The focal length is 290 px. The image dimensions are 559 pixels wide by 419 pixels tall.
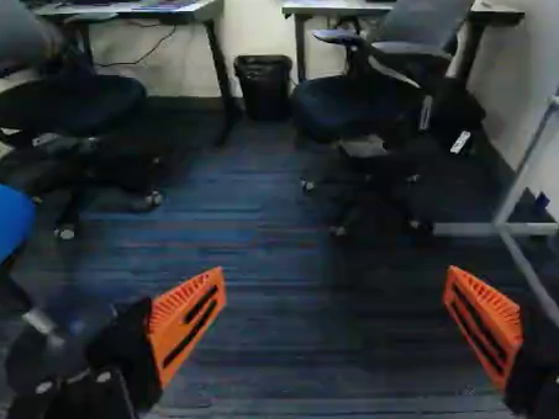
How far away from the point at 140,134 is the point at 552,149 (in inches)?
94.86

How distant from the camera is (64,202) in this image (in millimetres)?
1668

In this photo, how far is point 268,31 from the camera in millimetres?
2032

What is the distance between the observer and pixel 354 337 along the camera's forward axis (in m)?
0.976

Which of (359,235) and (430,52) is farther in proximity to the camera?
(359,235)

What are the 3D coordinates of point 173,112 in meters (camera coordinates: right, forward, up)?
(-0.799, 2.418, 0.747)

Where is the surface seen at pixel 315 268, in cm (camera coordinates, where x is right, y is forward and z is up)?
(15.0, 120.9, -24.2)

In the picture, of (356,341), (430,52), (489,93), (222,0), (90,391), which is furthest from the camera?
(222,0)

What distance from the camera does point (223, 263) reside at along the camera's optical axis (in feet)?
4.225

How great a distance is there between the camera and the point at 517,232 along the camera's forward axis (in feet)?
3.601

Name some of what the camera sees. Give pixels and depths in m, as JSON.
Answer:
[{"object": "desk", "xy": [125, 10], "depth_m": 1.546}]

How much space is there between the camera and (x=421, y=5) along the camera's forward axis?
3.129ft

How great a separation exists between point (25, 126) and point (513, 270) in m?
1.991

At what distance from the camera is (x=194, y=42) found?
2.190 meters

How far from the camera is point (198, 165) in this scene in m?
1.862

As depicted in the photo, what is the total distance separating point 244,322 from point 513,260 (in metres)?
1.115

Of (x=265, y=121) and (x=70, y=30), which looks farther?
(x=265, y=121)

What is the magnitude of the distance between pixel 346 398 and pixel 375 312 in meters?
0.300
